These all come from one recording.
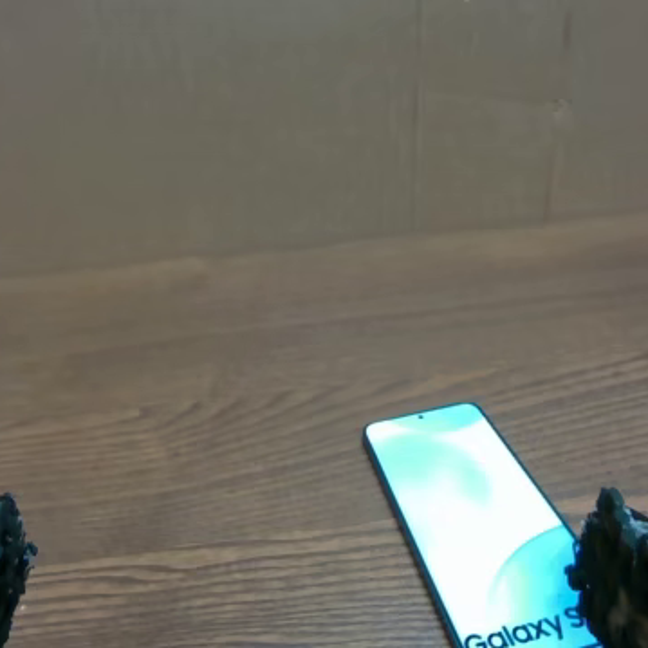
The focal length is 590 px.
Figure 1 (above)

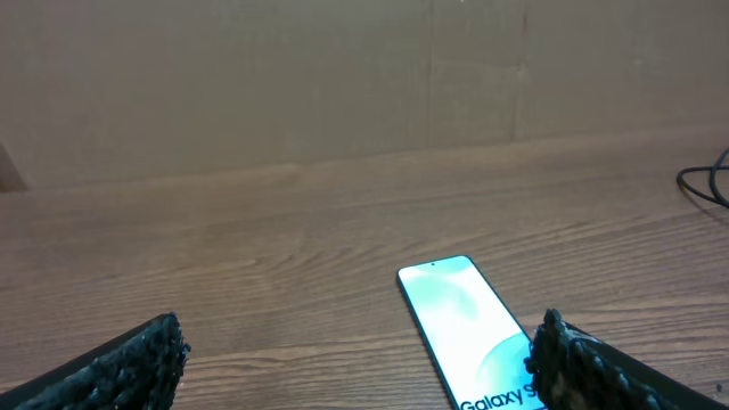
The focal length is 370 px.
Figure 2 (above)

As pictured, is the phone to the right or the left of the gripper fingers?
right

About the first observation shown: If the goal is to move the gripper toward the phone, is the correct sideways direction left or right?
right

